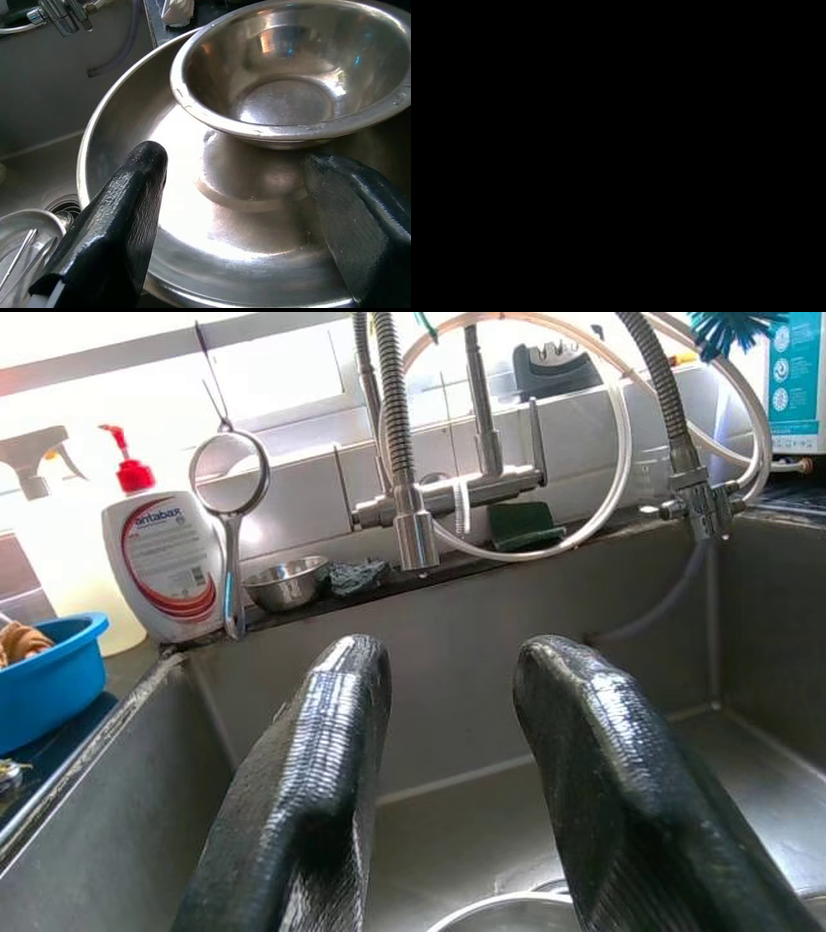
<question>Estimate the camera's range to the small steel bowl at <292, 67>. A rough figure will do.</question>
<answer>Approximately 163 mm.</answer>
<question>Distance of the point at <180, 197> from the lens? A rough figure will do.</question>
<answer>I'd estimate 138 mm.</answer>
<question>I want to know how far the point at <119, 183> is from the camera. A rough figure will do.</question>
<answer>The depth is 68 mm.</answer>
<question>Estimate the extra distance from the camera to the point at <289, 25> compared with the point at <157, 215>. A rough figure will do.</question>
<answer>Close to 64 mm.</answer>
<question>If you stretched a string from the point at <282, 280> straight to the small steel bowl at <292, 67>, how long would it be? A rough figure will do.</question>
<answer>roughly 126 mm</answer>
